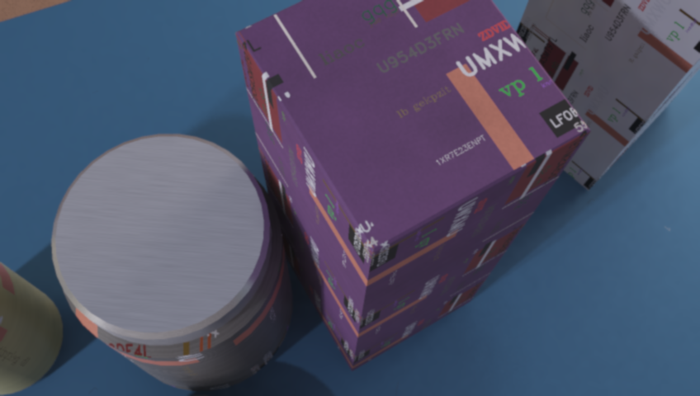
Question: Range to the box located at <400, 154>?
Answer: 21.0 cm

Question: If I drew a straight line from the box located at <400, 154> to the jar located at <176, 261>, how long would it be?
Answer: 10.7 cm

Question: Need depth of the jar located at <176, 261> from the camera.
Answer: 28.0 cm

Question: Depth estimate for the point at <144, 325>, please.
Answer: 27.1 cm

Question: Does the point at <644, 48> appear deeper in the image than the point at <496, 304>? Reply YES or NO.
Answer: NO

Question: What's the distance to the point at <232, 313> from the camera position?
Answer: 28.1 cm

